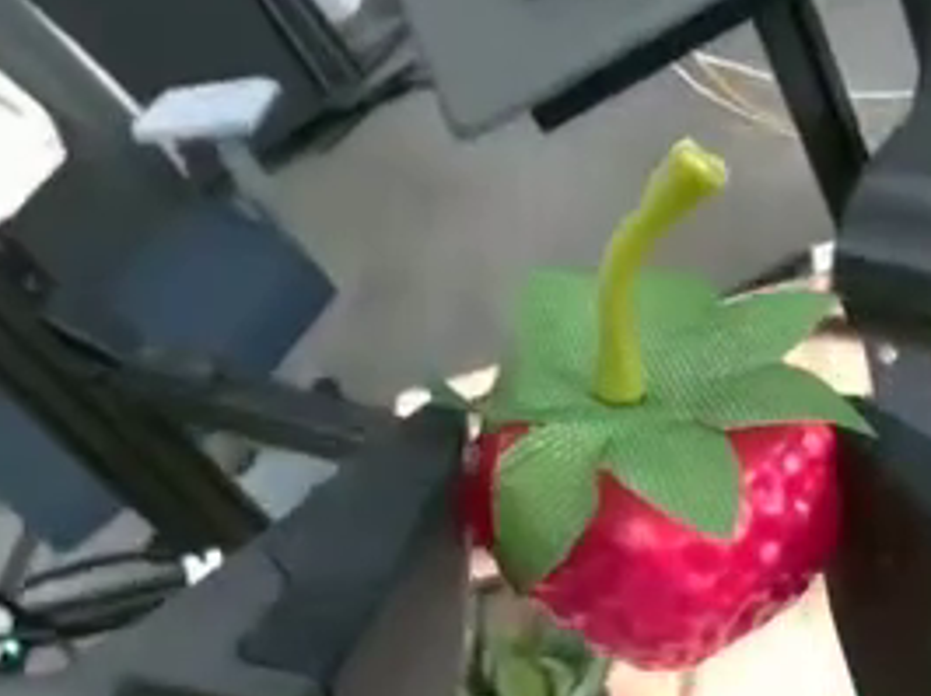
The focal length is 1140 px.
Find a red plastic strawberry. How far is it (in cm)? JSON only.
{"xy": [656, 449], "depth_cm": 9.0}
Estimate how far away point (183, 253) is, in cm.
171.7
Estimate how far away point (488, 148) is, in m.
2.741
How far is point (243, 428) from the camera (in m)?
0.475
